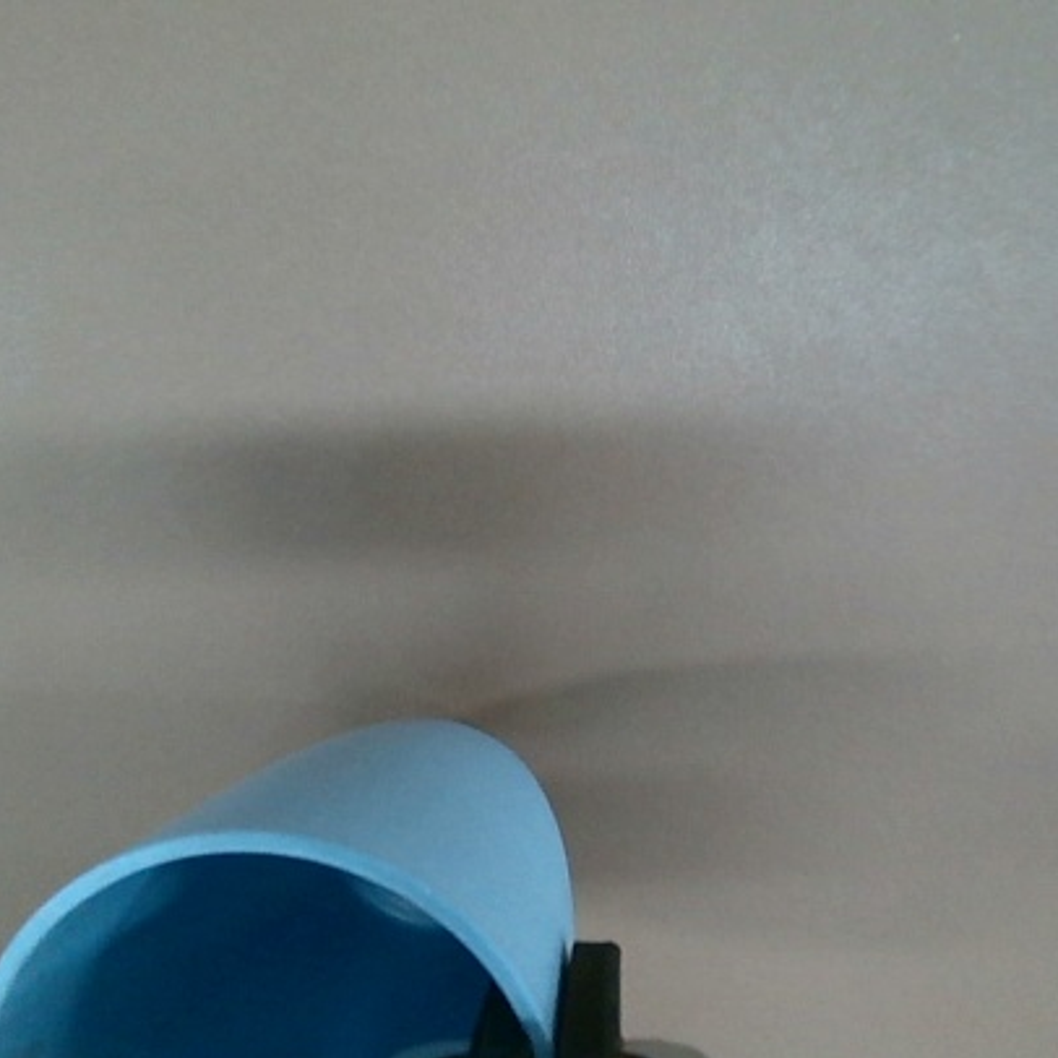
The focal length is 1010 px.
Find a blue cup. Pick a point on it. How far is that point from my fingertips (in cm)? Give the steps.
Where the fingertips would meet: at (560, 996), depth ≈ 16.4 cm
Blue cup: at (316, 931), depth ≈ 21.4 cm
Forward = object depth − fingertip depth = 21.4 − 16.4 = 5.0 cm
Right of the fingertips ≈ -5.5 cm
Down from the fingertips ≈ 0.5 cm
Straight-line distance = √(forward² + right² + down²) = √(5.0² + (-5.5)² + 0.5²) = 7.4 cm
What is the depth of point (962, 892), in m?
0.252
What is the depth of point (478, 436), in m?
0.228
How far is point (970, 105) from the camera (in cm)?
20.8
